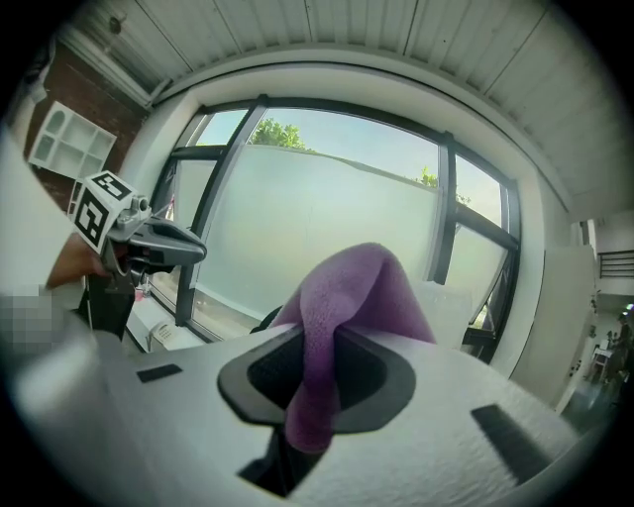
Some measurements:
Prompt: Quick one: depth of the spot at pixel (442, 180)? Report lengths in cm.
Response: About 88.6 cm from the camera.

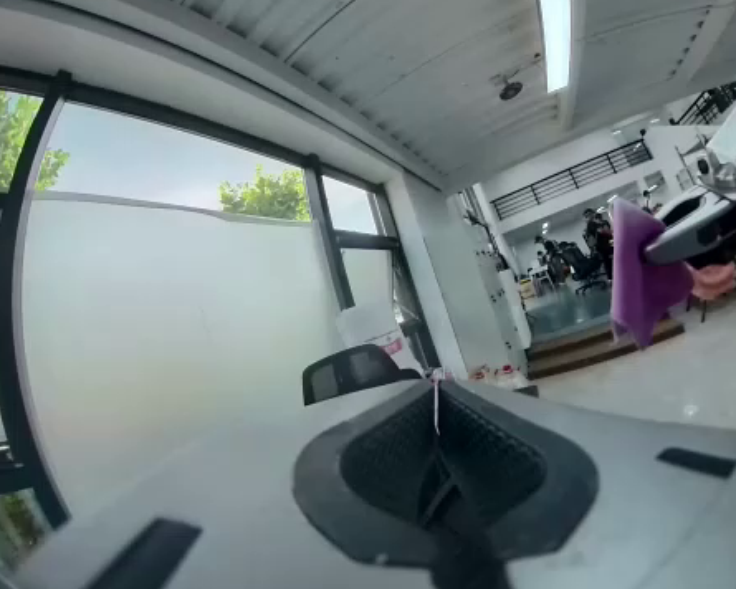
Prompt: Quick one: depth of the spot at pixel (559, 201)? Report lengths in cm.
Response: About 532.3 cm from the camera.

